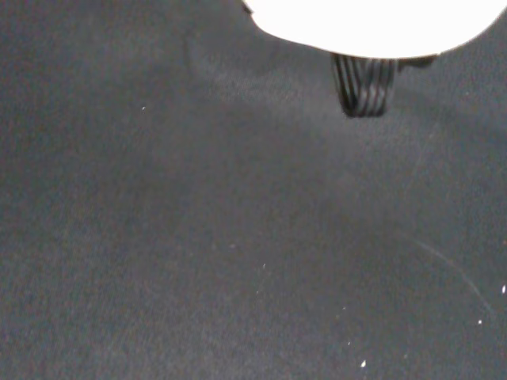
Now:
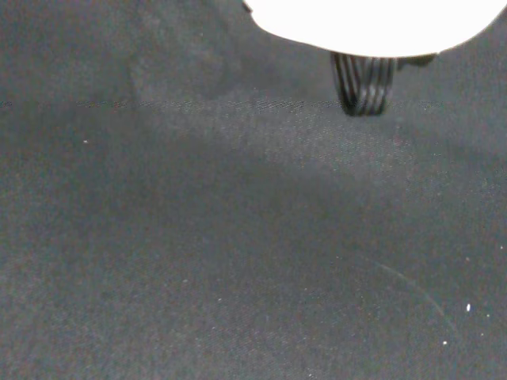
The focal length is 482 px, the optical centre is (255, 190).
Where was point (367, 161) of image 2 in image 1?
[409, 141]
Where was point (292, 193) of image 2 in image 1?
[336, 168]
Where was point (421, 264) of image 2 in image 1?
[458, 244]
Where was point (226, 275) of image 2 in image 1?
[271, 243]
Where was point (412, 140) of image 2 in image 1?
[453, 123]
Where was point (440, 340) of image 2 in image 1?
[476, 319]
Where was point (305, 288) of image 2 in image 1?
[346, 260]
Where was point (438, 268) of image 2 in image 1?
[475, 249]
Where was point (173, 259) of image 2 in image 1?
[222, 224]
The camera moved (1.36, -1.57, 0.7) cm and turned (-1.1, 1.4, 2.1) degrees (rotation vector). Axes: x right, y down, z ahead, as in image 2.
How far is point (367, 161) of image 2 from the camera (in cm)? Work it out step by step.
Match in image 1: (409, 141)
Lens distortion: small
Corrected for the turn = (409, 141) rotated by (1.1, -1.4, -2.1) degrees = (394, 127)
Shift in y = 127 - 161 = -34 px
Pixels from centre = 127 - 190 = -63 px
Depth = (focal length * move down - pixels from centre * move ahead) / shift = (482 * (-1.57) - (-63) * 0.7) / (-34) = (-756.74 - (-44.1)) / (-34) = -712.64 / (-34) = 21.0 cm
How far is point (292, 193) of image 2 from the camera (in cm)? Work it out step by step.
Match in image 1: (336, 168)
Lens distortion: small
Corrected for the turn = (336, 168) rotated by (1.1, -1.4, -2.1) degrees = (323, 156)
Shift in y = 156 - 193 = -37 px
Pixels from centre = 156 - 190 = -34 px
Depth = (focal length * move down - pixels from centre * move ahead) / shift = (482 * (-1.57) - (-34) * 0.7) / (-37) = (-756.74 - (-23.8)) / (-37) = -732.94 / (-37) = 19.8 cm
